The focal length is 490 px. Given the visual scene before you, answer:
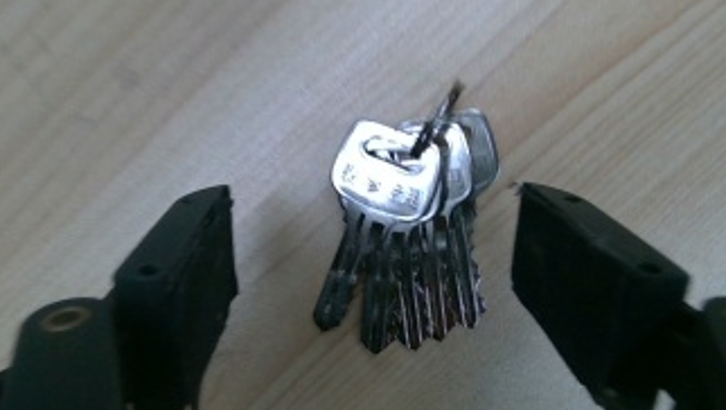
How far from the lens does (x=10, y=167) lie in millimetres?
122

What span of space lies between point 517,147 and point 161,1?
0.098 m

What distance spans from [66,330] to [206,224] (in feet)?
0.089

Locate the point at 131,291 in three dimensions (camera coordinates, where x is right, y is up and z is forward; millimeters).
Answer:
(-31, -12, 64)

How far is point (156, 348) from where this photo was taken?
6.7cm

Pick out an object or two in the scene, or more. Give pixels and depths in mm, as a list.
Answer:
- light wooden table (73, 57): 122 mm

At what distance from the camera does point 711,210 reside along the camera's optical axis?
122mm

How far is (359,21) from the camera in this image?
0.399ft

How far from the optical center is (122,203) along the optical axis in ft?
0.401

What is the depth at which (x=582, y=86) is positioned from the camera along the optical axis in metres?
0.122

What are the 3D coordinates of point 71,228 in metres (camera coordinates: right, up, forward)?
(-0.076, -0.006, 0.122)

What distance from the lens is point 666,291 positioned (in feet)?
0.229

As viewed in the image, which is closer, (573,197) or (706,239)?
(573,197)

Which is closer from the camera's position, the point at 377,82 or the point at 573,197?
the point at 573,197

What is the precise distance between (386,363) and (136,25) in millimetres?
108

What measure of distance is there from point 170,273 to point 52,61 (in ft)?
0.302

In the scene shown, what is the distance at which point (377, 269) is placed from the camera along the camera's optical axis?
12.1 cm

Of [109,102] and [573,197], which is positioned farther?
[109,102]
